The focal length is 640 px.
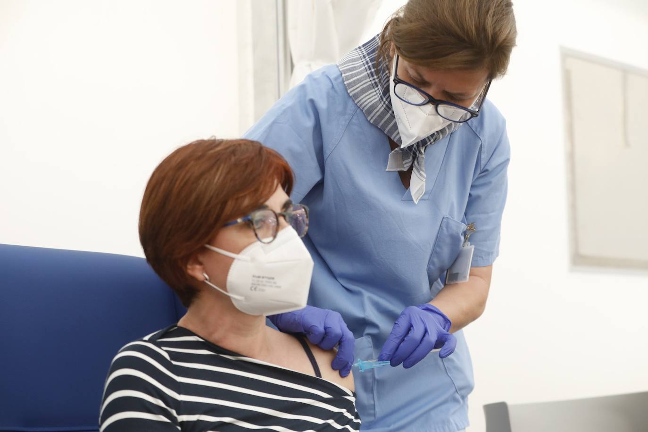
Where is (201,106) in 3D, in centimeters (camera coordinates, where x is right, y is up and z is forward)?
(-53, 48, 281)

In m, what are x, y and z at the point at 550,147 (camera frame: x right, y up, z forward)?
(1.18, 0.36, 3.37)

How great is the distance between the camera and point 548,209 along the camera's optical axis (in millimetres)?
3320

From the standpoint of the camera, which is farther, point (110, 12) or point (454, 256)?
point (110, 12)

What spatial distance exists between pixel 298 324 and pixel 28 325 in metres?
0.53

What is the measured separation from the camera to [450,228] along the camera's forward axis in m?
1.47

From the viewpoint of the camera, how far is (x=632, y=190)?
3.69 metres

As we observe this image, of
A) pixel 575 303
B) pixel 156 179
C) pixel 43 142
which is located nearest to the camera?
pixel 156 179

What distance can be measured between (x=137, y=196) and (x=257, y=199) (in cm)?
163

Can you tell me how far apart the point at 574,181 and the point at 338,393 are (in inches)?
103

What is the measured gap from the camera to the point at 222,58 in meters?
2.89

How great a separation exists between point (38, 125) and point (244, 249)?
1673 millimetres

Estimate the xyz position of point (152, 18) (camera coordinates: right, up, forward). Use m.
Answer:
(-0.72, 0.83, 2.72)

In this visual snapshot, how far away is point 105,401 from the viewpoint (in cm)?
103

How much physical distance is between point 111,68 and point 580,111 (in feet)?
8.00

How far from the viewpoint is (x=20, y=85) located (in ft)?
7.93

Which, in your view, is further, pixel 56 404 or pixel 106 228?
pixel 106 228

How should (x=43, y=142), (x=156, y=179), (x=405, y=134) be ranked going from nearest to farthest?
(x=156, y=179) → (x=405, y=134) → (x=43, y=142)

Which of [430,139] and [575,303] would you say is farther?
[575,303]

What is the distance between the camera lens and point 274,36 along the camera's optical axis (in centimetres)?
288

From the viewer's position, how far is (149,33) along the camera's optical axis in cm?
270

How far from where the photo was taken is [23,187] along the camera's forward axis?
7.86 feet

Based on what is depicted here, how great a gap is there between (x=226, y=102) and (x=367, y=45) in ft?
4.93
